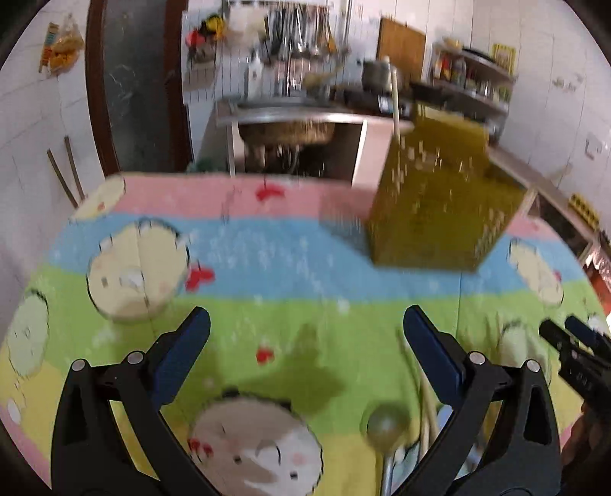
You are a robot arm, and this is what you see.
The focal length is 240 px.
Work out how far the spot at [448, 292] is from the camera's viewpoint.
~22.9 cm
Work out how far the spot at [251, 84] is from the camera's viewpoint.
~106.6 cm
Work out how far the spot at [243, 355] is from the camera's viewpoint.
~16.7 cm
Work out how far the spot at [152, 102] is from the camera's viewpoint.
~96.5 cm
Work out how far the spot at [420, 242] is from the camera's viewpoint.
~22.1 cm
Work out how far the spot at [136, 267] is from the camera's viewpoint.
~21.0 cm
